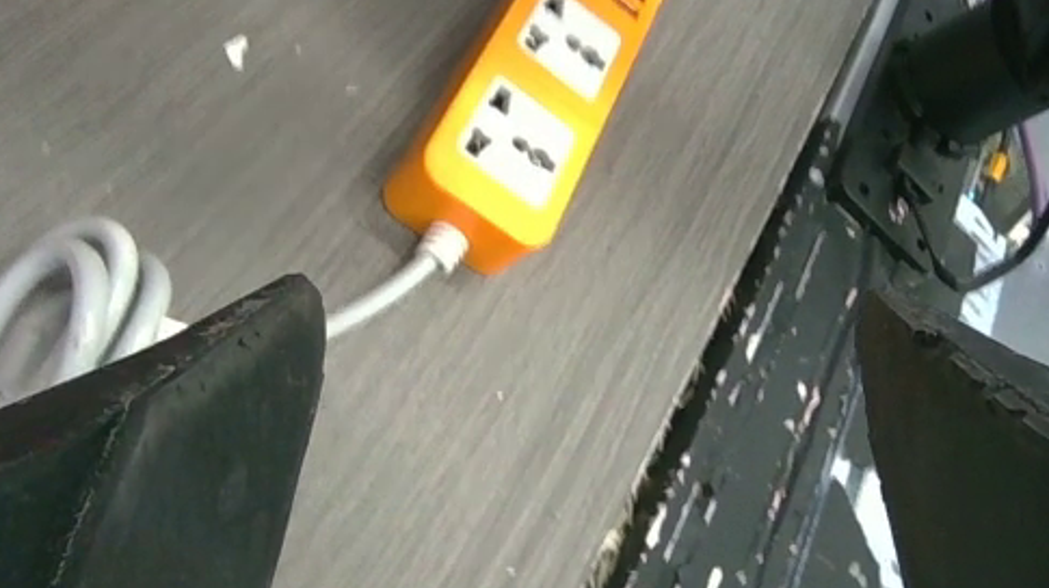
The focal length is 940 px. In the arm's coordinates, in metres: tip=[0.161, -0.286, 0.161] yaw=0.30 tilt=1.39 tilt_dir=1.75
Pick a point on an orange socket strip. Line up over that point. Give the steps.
Orange socket strip: at (485, 178)
Spot straight below the gripper: (310, 460)
Offset right in the picture ~ 0.033 m
Offset up in the picture ~ 0.083 m
Picture right, in the arm's axes = (cos(yaw), sin(yaw)) = (cos(0.30), sin(0.30)) = (0.955, 0.296)
Picture up, in the arm's axes = (-sin(yaw), cos(yaw)) = (-0.296, 0.955)
Move = offset right * picture right + offset up * picture up = 0.033 * (0.955, 0.296) + 0.083 * (-0.296, 0.955) = (0.007, 0.089) m
New position = tip + move = (0.161, -0.286) + (0.007, 0.089) = (0.168, -0.197) m
Distance to move = sqrt(0.007**2 + 0.089**2) = 0.089 m
Already lined up (within 0.02 m)? 0.089 >= 0.02, so no
